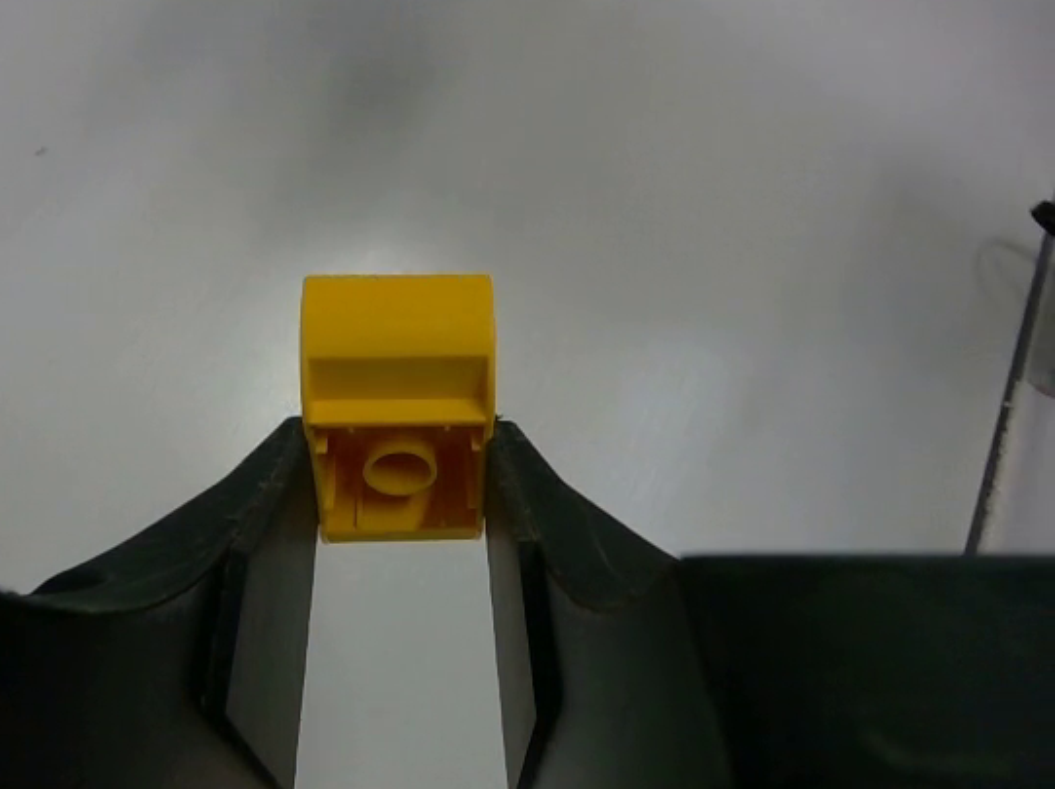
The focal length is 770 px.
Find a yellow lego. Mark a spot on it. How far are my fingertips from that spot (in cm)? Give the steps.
Where the fingertips would meet: at (403, 440), depth ≈ 14.9 cm
Yellow lego: at (398, 349), depth ≈ 12.2 cm
Ahead = object depth - fingertip depth = 12.2 - 14.9 = -2.7 cm
Right of the fingertips ≈ 0.0 cm
Down from the fingertips ≈ -1.8 cm
Total distance = √(ahead² + right² + down²) = √((-2.7)² + 0.0² + (-1.8)²) = 3.2 cm
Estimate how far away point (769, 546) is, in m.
0.403
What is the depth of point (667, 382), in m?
0.411
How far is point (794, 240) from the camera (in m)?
0.455
